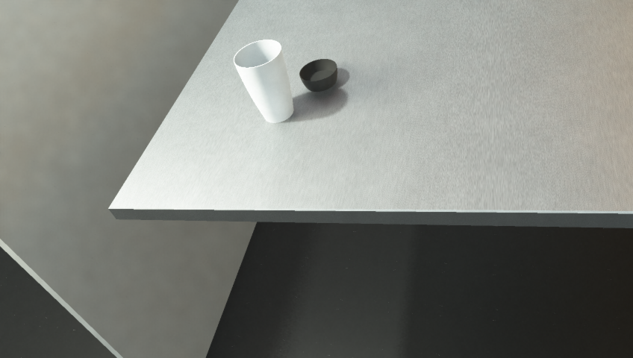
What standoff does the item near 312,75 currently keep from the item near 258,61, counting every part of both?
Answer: around 1.4 in
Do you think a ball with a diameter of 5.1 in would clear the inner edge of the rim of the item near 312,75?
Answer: no
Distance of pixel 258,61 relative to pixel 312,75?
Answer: around 4.7 in
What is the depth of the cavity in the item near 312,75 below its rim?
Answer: around 0.8 in
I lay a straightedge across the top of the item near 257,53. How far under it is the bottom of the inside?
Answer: around 4.6 in
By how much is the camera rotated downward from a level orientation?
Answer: around 43 deg
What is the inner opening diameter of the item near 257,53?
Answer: around 2.9 in
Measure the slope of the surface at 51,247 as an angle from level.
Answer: around 90 deg
